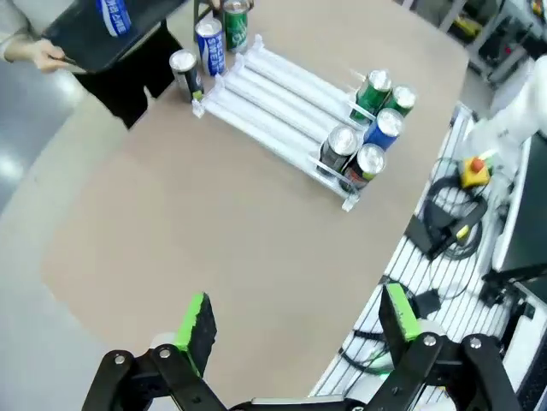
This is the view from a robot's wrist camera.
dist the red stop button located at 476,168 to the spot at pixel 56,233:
104 centimeters
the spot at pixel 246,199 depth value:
59 centimeters
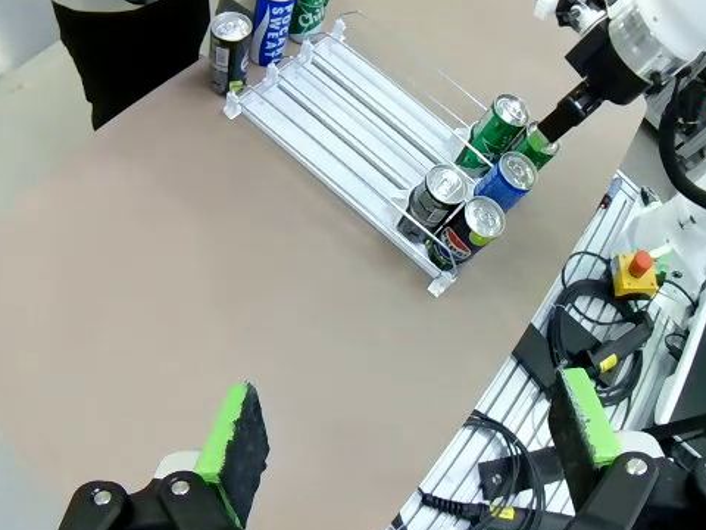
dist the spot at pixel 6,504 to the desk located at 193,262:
113 centimeters
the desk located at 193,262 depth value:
61 centimeters
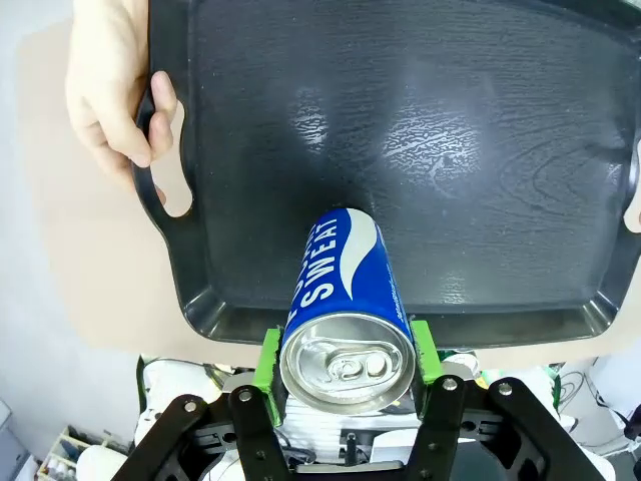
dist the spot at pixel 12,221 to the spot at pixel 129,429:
178 centimeters
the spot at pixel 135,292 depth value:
55 centimeters
